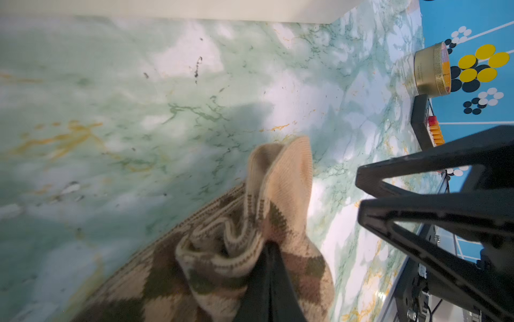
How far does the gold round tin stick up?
It stands 0.039 m high.

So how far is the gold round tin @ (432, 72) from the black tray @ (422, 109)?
Straight line: 0.074 m.

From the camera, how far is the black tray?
Maybe 0.327 m.

